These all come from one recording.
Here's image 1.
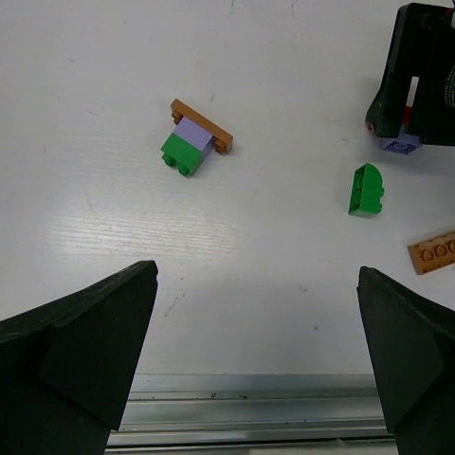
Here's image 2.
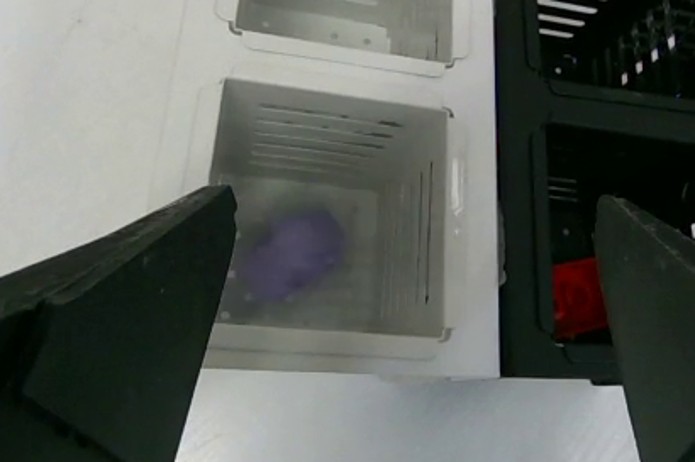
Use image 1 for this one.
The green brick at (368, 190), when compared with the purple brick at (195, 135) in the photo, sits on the right.
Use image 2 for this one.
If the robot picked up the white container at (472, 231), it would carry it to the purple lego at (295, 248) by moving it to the left in the frame.
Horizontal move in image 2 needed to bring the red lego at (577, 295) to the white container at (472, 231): left.
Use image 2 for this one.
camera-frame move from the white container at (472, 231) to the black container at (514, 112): 16 millimeters right, 39 millimeters up and 20 millimeters forward
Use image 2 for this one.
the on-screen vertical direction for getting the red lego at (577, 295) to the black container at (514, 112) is up
